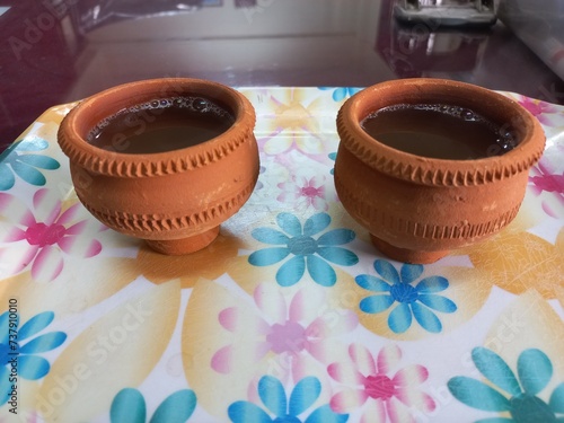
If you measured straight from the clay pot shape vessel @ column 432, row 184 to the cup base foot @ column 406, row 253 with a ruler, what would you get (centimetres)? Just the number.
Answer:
4.6
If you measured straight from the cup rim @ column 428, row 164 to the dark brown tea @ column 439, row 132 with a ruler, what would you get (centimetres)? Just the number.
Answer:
4.3
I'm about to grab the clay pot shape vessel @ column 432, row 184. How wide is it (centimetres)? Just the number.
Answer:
7.2
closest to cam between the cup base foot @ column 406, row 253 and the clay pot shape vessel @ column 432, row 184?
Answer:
clay pot shape vessel
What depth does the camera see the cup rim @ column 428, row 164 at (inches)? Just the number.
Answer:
9.5
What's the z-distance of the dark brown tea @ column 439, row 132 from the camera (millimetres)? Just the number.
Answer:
279
